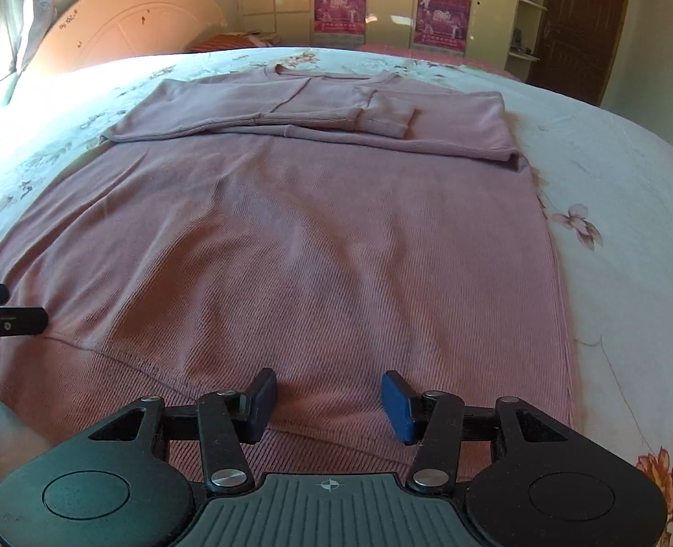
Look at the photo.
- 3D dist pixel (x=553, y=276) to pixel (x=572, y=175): 20.1 centimetres
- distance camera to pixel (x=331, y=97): 37.5 centimetres
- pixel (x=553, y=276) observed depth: 19.9 centimetres
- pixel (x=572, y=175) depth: 31.2 centimetres
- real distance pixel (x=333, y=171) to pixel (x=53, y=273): 24.2 centimetres
